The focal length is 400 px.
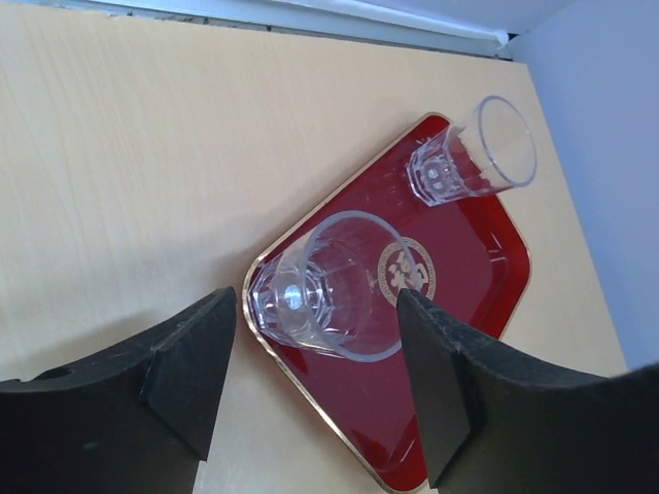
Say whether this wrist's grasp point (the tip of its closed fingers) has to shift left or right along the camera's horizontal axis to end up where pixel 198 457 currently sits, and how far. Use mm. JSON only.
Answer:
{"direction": "left", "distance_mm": 31}

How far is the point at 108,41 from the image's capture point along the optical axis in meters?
0.20

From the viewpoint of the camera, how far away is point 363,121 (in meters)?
0.29

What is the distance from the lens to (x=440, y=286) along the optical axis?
0.30 metres

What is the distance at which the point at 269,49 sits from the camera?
0.25 metres

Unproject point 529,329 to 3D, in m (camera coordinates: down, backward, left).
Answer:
(0.069, -0.357, -0.176)

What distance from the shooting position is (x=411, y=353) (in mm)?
133

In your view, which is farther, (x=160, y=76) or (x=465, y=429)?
(x=160, y=76)

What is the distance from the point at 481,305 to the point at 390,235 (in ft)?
0.57

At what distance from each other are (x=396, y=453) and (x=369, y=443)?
0.076 feet

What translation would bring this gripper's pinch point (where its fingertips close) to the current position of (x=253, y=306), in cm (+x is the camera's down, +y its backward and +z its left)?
(0.9, -4.4, 3.2)

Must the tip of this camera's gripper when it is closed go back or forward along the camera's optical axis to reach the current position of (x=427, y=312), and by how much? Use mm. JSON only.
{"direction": "back", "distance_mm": 34}

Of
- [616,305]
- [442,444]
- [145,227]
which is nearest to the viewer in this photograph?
[442,444]

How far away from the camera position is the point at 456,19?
0.39m

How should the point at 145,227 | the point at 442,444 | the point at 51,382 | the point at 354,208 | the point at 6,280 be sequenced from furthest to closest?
the point at 354,208 → the point at 145,227 → the point at 6,280 → the point at 442,444 → the point at 51,382

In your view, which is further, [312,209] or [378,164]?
[378,164]

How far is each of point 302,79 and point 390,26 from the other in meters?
0.13

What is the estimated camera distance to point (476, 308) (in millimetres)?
315

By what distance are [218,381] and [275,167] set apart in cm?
14.2

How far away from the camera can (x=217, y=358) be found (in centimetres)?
12.8

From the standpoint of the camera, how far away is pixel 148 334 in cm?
9.9

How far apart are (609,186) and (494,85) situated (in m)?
0.18

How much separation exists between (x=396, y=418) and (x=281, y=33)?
0.26 metres

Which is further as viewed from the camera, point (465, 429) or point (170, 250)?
point (170, 250)

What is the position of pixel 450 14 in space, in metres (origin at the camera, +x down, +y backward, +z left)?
(-0.226, -0.379, -0.112)

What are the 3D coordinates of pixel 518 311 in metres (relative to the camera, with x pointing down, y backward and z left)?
(0.052, -0.353, -0.164)

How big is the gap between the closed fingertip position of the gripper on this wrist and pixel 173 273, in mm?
82
